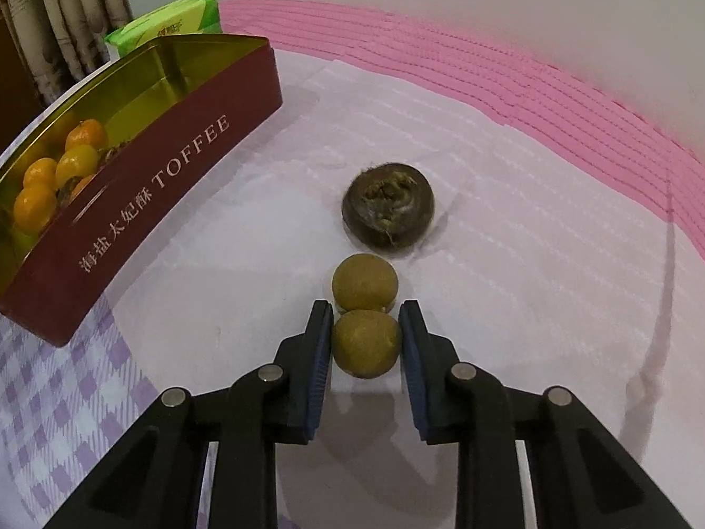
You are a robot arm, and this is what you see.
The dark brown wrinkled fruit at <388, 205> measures 4.0 centimetres across.
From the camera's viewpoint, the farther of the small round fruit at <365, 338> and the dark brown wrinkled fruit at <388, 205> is the dark brown wrinkled fruit.
